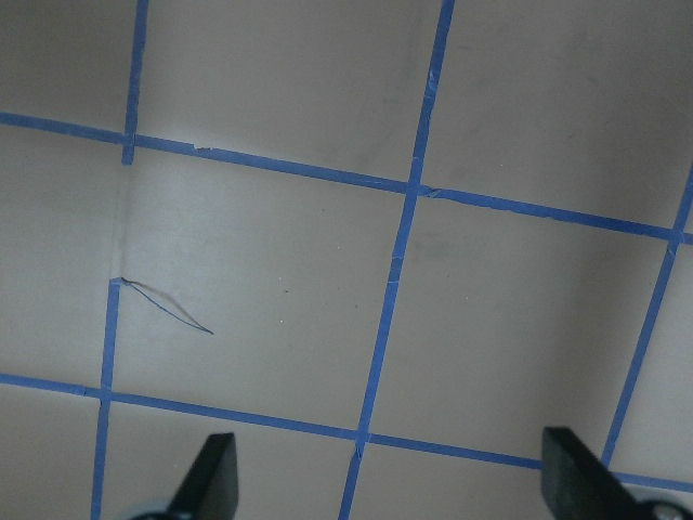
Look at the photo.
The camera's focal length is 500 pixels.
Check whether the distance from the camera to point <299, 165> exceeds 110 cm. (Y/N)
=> N
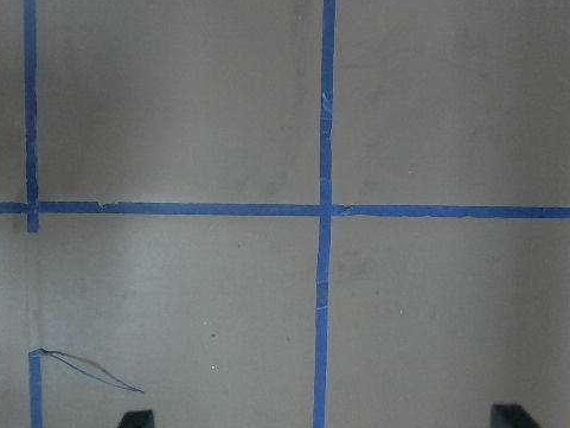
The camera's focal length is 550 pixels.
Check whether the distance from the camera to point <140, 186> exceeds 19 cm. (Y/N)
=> Y
